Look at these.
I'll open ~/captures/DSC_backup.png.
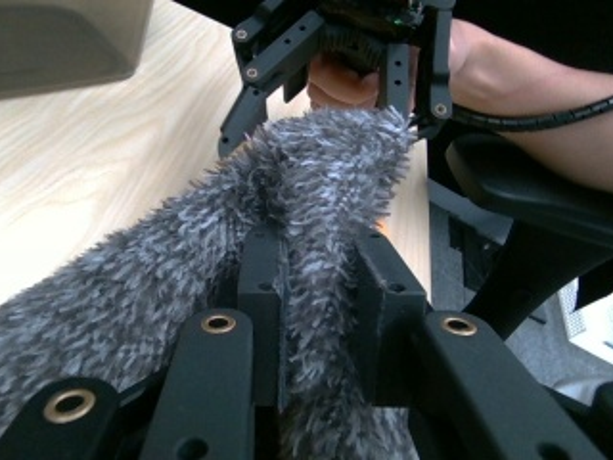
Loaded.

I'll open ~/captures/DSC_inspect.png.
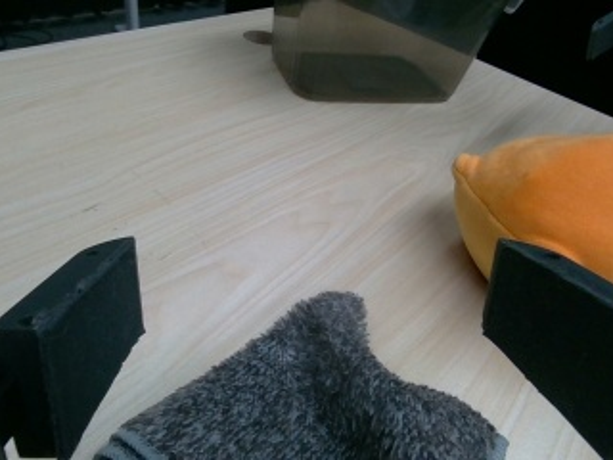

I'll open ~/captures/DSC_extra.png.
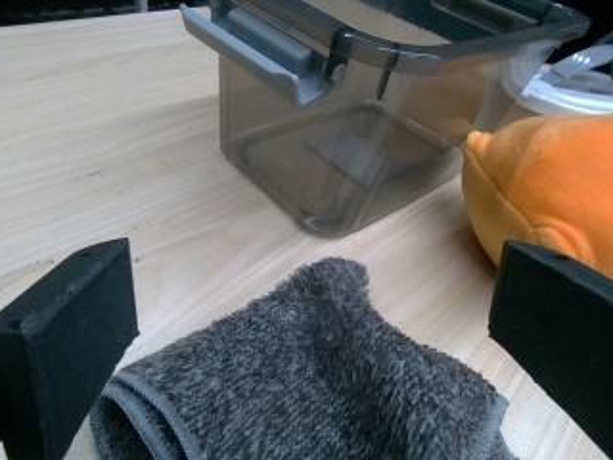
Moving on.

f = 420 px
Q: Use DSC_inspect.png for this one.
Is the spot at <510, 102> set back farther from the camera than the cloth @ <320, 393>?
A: yes
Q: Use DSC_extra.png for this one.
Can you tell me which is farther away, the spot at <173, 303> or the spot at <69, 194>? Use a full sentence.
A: Of the spot at <173, 303> and the spot at <69, 194>, the one farther from the camera is the spot at <69, 194>.
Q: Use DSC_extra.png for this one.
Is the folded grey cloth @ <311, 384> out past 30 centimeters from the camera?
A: no
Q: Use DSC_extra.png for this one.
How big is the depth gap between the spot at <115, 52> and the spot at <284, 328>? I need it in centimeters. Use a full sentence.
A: The extra depth of the spot at <115, 52> over the spot at <284, 328> is 20.0 centimeters.
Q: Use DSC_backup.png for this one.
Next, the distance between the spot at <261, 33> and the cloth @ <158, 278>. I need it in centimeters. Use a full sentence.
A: Going straight from the spot at <261, 33> to the cloth @ <158, 278> covers 14.9 centimeters.
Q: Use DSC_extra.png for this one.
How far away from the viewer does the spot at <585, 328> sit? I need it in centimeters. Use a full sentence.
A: Judging by eye, the spot at <585, 328> is 7.8 centimeters from the camera.
